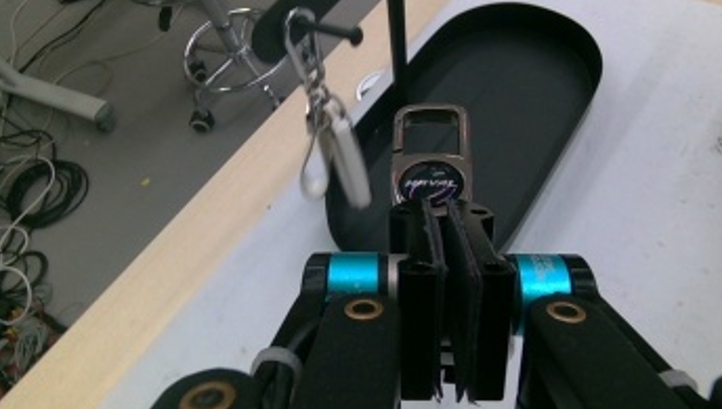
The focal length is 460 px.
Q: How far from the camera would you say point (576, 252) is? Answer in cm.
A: Looks like 32.4 centimeters.
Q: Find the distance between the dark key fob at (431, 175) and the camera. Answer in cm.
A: Around 16.1 centimeters.
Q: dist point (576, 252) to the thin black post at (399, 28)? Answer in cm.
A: Approximately 20.8 centimeters.
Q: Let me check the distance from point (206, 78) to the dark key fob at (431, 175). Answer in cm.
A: Estimated: 137.3 centimeters.
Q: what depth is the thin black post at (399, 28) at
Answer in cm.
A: It's about 32.7 centimeters away.
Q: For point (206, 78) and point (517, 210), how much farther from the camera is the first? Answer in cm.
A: Just about 104.7 centimeters.
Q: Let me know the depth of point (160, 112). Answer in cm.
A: Depth: 142.5 centimeters.
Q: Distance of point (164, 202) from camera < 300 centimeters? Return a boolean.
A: True
